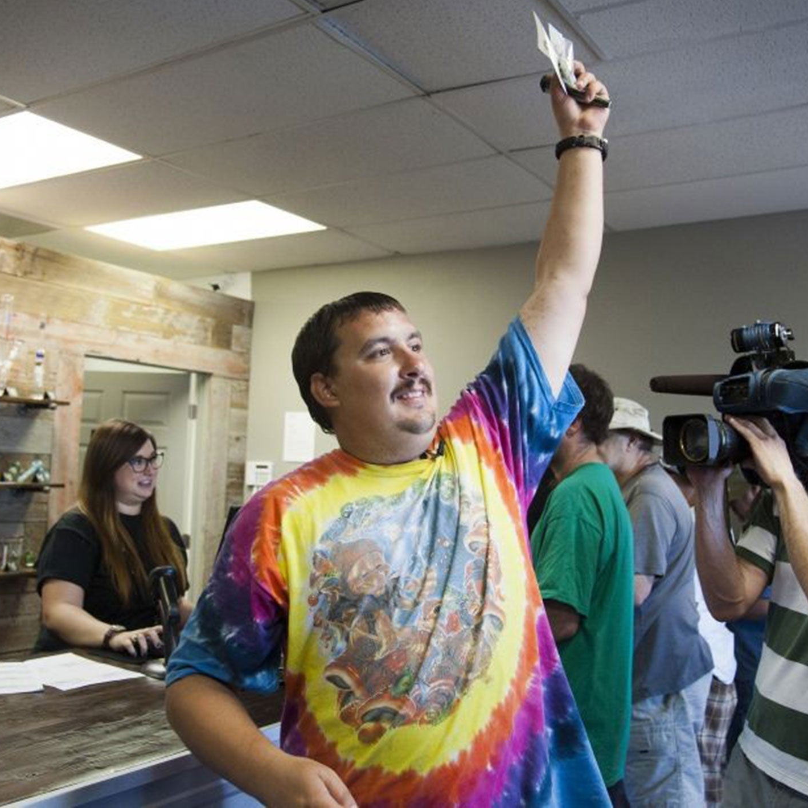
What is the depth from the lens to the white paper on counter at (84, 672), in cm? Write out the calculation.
Edges: (24, 662), (144, 676)
Real size parallel to the image plane ≈ 27.3 cm
Size in pixels = √((144 − 24)² + (676 − 662)²) = 121 px
Focal length ≈ 900 px
Distance from the camera = focal length × real size / size in pixels = 900 × 27.3 / 121 = 203.1 cm
